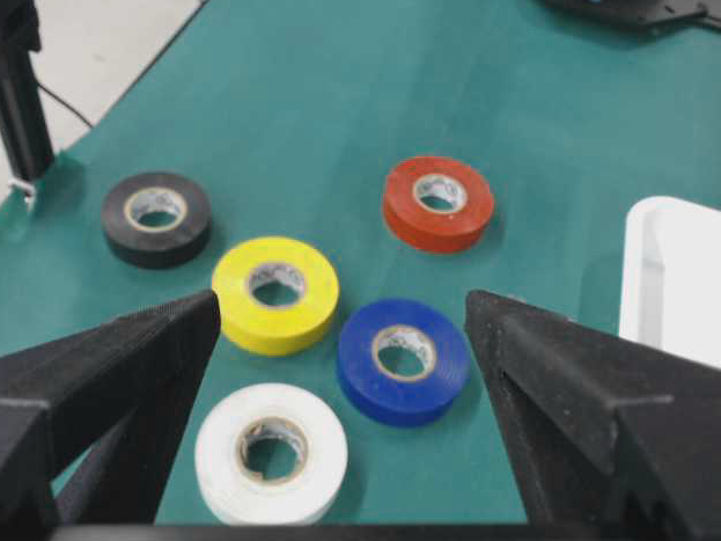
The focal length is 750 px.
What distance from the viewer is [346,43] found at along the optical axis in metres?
0.609

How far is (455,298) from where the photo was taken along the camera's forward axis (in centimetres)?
46.6

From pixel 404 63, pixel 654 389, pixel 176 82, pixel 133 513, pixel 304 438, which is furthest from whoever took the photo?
pixel 404 63

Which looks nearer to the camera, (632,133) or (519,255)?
(519,255)

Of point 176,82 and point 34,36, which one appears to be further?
point 176,82

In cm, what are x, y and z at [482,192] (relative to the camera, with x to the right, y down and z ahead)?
(8.0, -5.1, 49.9)

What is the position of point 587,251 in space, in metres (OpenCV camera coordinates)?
(0.152, -0.012, 0.505)

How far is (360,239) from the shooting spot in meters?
0.484

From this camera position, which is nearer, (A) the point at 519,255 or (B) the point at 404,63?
(A) the point at 519,255

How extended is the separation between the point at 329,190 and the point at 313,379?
0.476ft

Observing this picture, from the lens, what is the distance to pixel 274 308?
1.376 feet

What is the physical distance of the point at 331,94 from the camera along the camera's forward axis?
1.862 ft

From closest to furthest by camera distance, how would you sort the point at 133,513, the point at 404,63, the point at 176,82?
the point at 133,513 < the point at 176,82 < the point at 404,63

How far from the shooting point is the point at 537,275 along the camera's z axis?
486 mm

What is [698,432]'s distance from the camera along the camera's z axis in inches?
3.18

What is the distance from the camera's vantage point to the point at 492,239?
1.641 feet

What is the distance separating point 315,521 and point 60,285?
0.656ft

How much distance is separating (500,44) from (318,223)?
264mm

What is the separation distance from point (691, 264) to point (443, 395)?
0.213 meters

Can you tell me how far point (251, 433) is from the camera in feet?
1.233

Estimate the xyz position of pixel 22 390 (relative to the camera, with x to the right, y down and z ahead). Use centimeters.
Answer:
(-4.2, 1.5, 9.2)

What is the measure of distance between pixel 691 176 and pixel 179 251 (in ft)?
1.257

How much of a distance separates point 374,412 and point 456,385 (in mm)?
48
